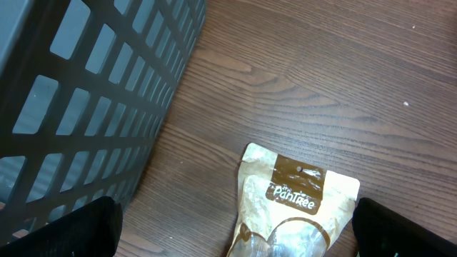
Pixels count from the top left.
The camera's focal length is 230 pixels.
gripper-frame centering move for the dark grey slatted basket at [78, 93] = 7.9 centimeters left, then 3.6 centimeters up.
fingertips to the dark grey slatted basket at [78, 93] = 9.9 centimeters.
